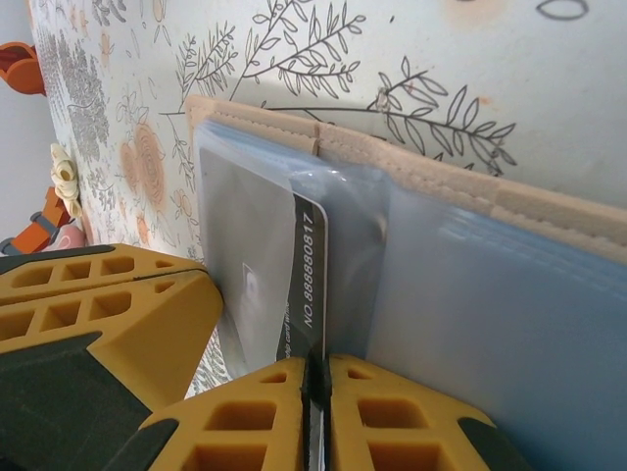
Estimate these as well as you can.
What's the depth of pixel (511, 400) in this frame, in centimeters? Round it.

6 cm

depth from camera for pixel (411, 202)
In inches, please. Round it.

3 in

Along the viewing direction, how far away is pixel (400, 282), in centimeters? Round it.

7 cm

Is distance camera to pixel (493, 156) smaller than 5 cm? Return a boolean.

false

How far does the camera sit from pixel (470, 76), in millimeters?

60 mm

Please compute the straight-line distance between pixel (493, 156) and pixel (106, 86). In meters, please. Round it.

0.24 m

